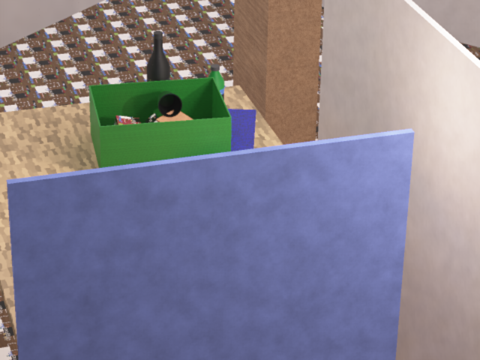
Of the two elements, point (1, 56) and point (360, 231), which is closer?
point (360, 231)

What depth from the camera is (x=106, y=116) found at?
4.64 m

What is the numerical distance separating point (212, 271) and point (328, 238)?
311 mm

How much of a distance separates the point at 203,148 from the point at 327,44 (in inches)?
31.54

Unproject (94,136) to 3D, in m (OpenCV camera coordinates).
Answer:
(-0.455, -0.137, 4.537)

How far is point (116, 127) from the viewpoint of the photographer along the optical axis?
4.34m

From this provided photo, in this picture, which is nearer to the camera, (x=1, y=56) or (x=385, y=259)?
(x=385, y=259)

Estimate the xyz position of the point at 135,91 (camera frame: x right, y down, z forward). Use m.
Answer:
(-0.333, -0.282, 4.618)

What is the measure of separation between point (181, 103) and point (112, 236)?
1.12 m

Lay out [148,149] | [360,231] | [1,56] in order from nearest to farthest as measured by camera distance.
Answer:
[360,231]
[148,149]
[1,56]

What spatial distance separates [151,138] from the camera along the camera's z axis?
14.354 feet

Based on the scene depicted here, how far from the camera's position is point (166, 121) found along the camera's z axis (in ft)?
14.31

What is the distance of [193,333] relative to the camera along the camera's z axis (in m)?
3.69

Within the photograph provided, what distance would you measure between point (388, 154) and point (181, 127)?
3.073 feet

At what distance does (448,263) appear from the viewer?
425.0cm

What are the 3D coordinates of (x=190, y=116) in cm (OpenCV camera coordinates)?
(-16.1, -20.5, 469.9)

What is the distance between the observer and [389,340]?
390.3 cm

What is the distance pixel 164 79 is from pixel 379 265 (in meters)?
1.22

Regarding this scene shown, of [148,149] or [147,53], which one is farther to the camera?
[147,53]

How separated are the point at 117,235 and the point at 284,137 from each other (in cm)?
294.8

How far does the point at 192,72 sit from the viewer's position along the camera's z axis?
7.25m

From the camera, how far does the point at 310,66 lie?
6256 mm

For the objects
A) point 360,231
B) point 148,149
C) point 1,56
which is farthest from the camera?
point 1,56
